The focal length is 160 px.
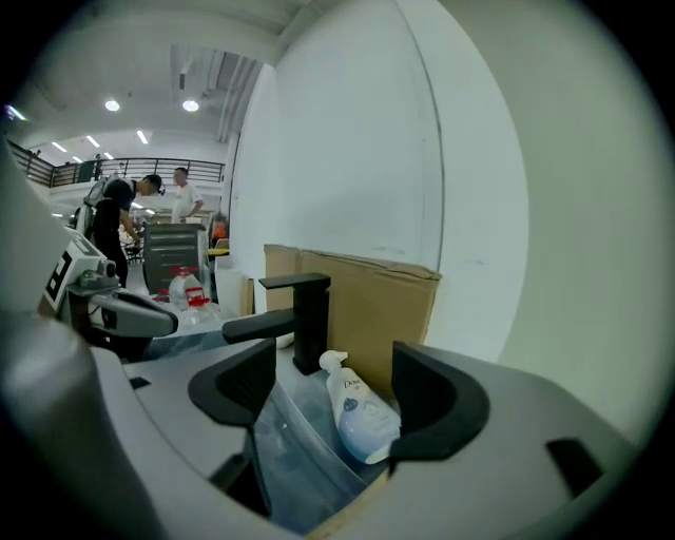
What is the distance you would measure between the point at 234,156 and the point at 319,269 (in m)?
6.176

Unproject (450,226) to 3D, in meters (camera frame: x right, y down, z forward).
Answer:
(0.128, -0.045, 0.153)

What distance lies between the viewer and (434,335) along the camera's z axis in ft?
0.546

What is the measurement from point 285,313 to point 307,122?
1.911ft

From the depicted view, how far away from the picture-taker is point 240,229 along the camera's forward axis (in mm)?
1232

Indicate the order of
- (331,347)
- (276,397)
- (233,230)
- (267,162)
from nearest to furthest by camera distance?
1. (276,397)
2. (331,347)
3. (267,162)
4. (233,230)

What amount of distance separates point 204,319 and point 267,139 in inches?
40.00

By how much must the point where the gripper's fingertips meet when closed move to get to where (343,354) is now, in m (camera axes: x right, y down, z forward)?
(0.020, 0.100, 0.148)

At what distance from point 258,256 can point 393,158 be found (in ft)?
2.516

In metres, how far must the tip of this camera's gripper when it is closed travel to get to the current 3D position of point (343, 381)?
0.129

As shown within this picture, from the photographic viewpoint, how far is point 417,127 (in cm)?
18.3

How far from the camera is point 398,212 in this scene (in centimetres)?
22.5

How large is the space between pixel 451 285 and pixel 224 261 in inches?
83.38

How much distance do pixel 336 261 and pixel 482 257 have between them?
211mm

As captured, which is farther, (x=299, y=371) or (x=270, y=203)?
(x=270, y=203)

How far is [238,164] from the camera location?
151.7 cm

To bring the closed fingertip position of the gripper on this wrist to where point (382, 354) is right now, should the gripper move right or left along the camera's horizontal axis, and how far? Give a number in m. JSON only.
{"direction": "right", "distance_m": 0.075}

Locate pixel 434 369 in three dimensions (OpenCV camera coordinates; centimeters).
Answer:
(4.0, 4.2, 5.2)

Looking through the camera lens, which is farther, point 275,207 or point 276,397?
point 275,207

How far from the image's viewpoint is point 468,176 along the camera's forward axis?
13.0 centimetres

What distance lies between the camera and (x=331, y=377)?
206 millimetres

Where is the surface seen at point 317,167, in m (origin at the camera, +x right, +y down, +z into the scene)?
(-0.047, -0.262, 0.379)

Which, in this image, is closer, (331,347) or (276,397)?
(276,397)

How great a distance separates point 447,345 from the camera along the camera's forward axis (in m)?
0.154

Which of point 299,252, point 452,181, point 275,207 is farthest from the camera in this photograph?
point 275,207

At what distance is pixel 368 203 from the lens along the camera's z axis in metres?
0.266

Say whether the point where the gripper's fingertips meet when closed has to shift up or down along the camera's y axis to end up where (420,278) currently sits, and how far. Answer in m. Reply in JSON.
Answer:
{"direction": "up", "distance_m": 0.039}
